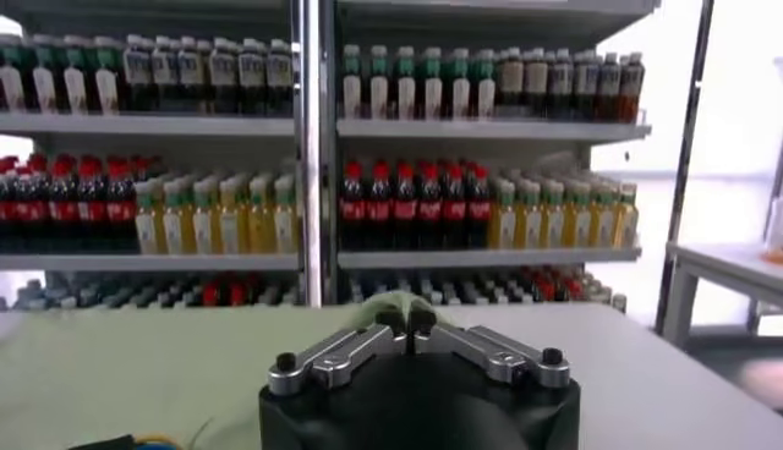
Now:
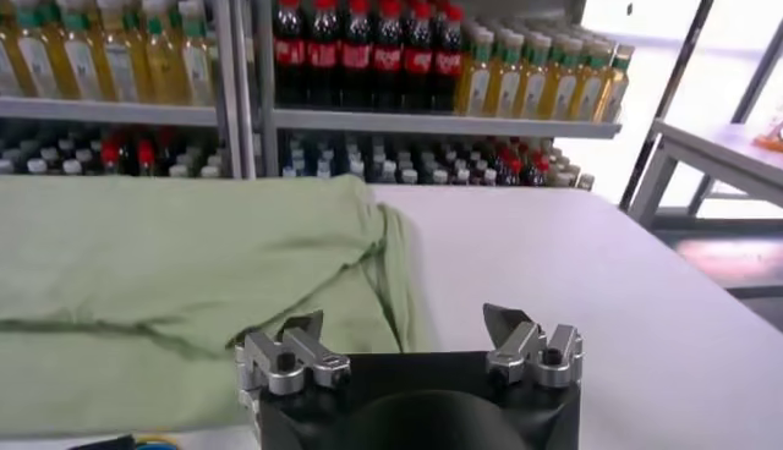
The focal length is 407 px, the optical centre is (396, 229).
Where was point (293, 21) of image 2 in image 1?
[356, 187]
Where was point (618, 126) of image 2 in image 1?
[638, 250]
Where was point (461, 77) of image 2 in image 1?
[492, 219]
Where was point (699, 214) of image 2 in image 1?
[759, 332]
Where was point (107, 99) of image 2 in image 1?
[215, 253]
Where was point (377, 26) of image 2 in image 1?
[420, 186]
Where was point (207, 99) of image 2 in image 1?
[289, 249]
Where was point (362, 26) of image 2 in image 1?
[409, 187]
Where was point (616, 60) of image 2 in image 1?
[623, 196]
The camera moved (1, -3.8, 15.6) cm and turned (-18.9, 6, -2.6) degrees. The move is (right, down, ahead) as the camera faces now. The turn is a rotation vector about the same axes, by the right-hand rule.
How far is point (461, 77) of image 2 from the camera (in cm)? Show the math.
In image 1: (492, 219)
Lens distortion: small
With the camera's turn undone = (492, 219) rotated by (18.9, -6, 2.6) degrees = (456, 84)
Parallax in y = 84 - 77 = 7 px, too small to triangulate
Depth: about 95.8 cm
